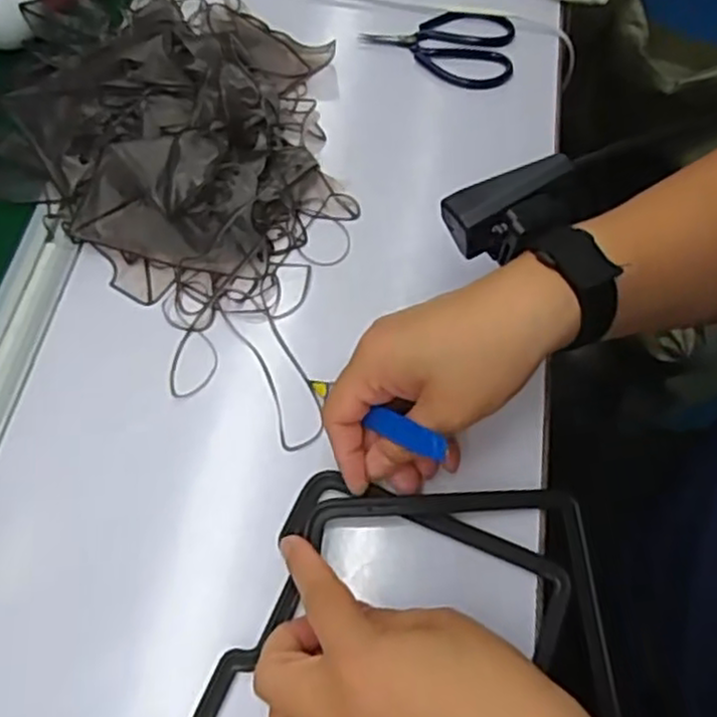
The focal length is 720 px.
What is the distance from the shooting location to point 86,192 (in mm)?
464

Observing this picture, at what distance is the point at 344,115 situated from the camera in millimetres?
549

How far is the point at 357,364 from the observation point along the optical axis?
14.08 inches

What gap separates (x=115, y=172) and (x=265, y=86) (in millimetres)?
114

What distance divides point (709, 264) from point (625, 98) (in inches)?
25.18

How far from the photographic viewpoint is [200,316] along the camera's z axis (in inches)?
17.25

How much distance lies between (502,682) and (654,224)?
0.231 metres

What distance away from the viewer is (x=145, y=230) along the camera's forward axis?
449 mm

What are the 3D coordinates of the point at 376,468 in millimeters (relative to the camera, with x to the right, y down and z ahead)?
(10, 56, 380)

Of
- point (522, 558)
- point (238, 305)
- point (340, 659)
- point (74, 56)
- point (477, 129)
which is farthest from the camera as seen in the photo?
point (477, 129)

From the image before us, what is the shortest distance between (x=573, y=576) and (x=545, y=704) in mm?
99

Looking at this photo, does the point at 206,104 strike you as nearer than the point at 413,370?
No

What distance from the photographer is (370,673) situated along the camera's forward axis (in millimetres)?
291

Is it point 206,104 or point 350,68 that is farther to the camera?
point 350,68

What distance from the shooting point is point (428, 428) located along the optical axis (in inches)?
13.89

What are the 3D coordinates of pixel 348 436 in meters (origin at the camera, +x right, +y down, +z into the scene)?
(-0.005, 0.039, 0.372)

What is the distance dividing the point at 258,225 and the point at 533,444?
8.23 inches

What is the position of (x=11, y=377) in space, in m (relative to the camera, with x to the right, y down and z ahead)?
(-0.200, 0.010, 0.423)

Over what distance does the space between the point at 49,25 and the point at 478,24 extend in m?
0.322

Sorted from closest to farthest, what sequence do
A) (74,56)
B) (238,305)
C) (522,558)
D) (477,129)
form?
(522,558), (238,305), (74,56), (477,129)

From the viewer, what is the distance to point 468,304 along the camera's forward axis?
350mm

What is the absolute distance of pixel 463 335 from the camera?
0.340 meters

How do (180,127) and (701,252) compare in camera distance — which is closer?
(701,252)
